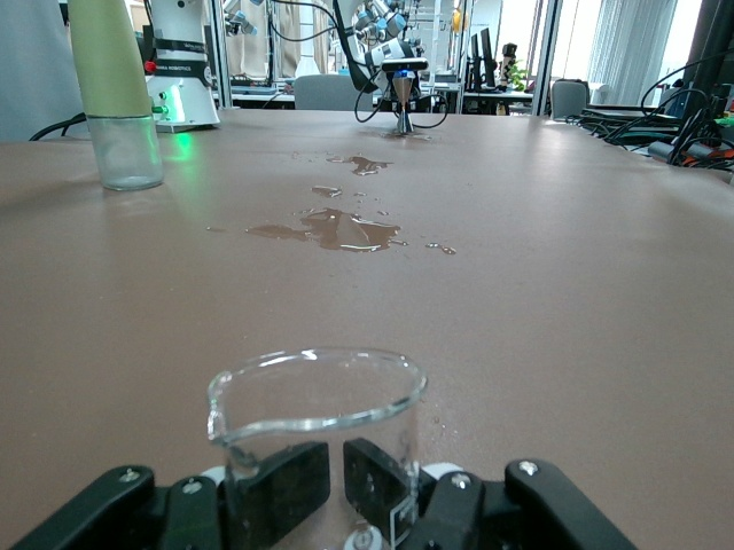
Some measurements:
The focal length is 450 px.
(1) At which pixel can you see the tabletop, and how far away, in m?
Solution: (551, 287), 0.32m
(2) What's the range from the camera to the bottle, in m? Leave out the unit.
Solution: 0.49
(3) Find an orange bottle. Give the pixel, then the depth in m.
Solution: orange bottle not found
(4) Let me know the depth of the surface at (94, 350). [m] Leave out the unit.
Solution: 0.24
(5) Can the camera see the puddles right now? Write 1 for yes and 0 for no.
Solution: 1
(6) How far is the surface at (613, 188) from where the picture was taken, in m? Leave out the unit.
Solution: 0.60
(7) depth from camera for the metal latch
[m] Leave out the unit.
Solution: not found
